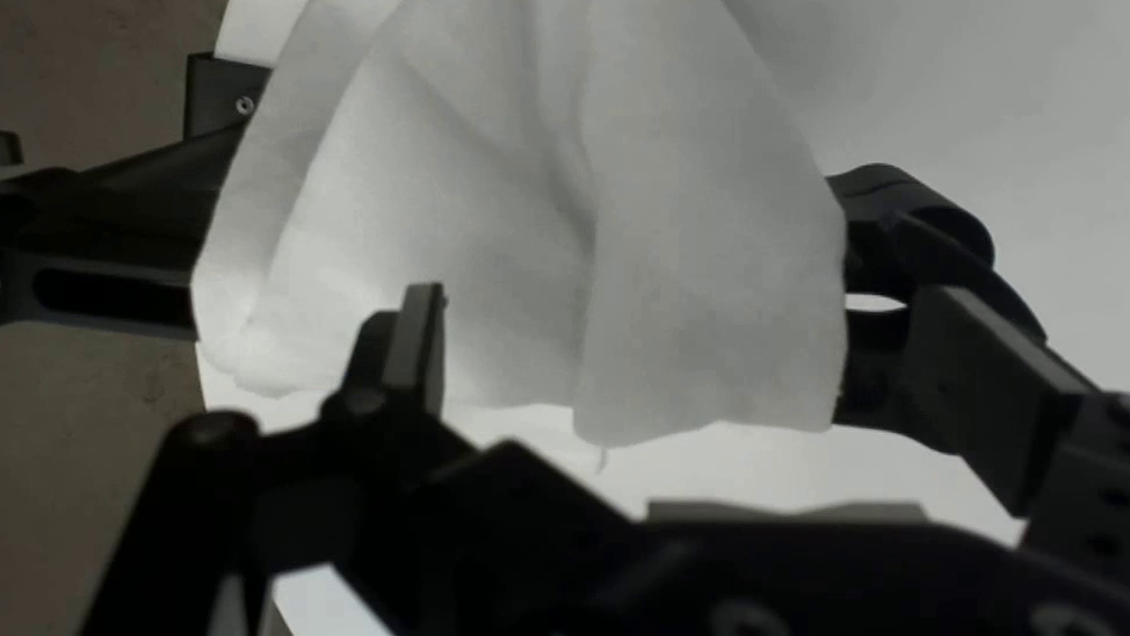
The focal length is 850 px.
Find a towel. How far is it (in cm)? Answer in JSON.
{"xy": [513, 150], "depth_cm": 19.7}
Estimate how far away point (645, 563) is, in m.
0.082
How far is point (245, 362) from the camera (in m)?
0.193
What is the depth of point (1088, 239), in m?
0.395
